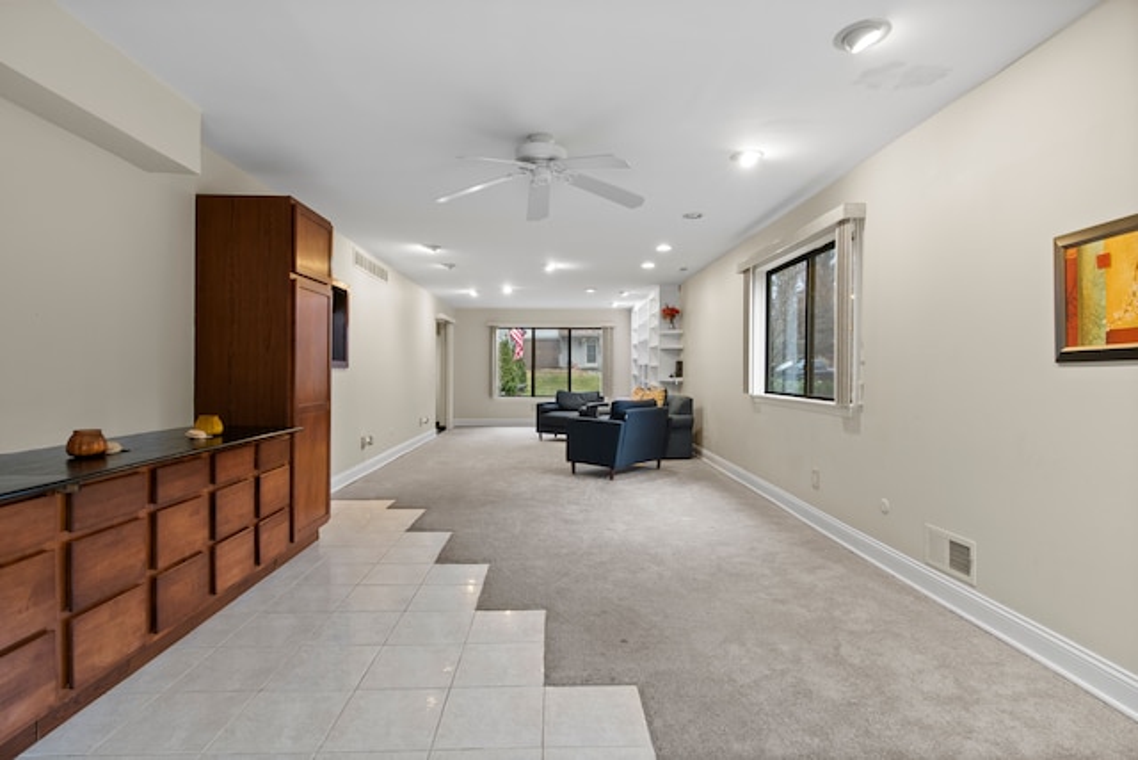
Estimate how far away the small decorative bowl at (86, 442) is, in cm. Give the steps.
Edges: (65, 443), (107, 443)
Physical size ≈ 16.2 cm
Size in pixels = 107 − 65 = 42 px
Focal length ≈ 580 px
Depth = focal length × physical size ÷ size in pixels = 580 × 16.2 ÷ 42 = 223.7 cm
